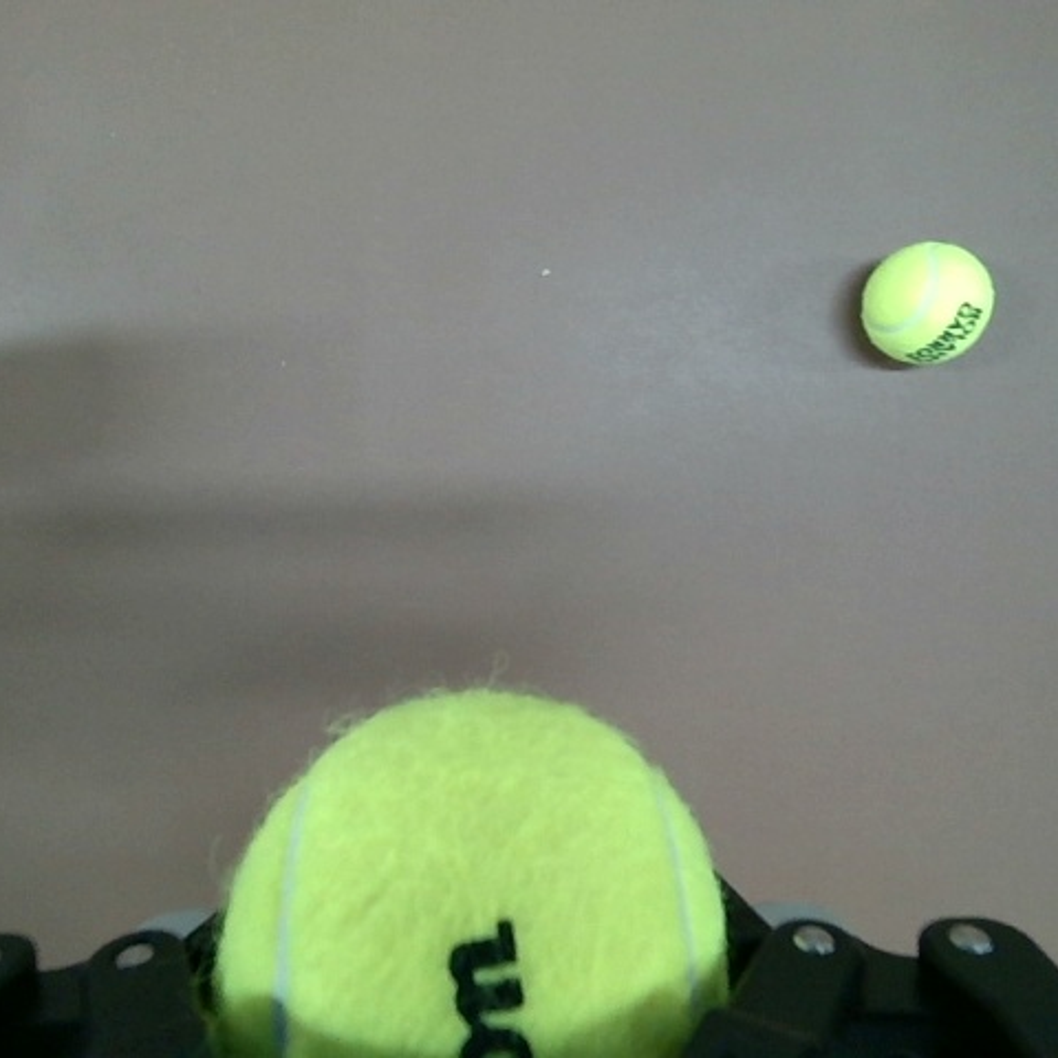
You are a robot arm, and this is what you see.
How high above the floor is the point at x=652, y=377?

0.00m

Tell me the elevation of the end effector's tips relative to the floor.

0.38m

